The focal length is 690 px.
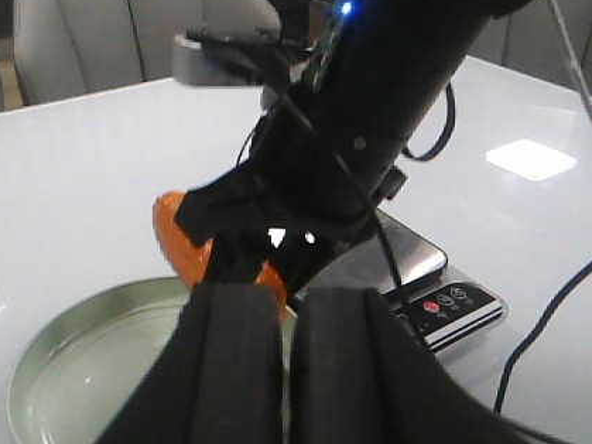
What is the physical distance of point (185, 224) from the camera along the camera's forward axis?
1.106 ft

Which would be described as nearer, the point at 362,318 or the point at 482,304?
the point at 362,318

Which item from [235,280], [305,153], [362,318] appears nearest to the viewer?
[362,318]

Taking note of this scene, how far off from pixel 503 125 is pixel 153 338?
551 millimetres

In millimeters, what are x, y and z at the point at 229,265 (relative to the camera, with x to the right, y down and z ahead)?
(-34, 22, 360)

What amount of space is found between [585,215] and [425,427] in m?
0.66

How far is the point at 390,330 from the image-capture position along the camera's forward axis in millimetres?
100

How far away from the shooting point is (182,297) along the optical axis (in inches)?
21.13

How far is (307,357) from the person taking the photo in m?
0.10

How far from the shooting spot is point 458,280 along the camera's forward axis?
1.812ft

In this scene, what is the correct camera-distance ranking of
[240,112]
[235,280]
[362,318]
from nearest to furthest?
[362,318], [235,280], [240,112]

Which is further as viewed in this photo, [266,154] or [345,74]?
[266,154]

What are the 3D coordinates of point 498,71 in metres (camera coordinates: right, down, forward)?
(0.303, -0.226, 1.035)

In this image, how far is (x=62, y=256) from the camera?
23.91 inches

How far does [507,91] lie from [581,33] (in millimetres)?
349

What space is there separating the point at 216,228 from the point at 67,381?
199 mm

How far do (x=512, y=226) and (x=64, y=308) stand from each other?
409 millimetres

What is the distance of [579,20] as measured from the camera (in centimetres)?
120.2

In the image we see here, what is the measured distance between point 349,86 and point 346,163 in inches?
1.42

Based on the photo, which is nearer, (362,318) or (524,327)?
(362,318)

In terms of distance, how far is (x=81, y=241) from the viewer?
0.63 m

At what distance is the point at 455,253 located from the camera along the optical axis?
0.62 metres

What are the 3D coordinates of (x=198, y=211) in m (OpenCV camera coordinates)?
(-0.047, -0.005, 0.336)
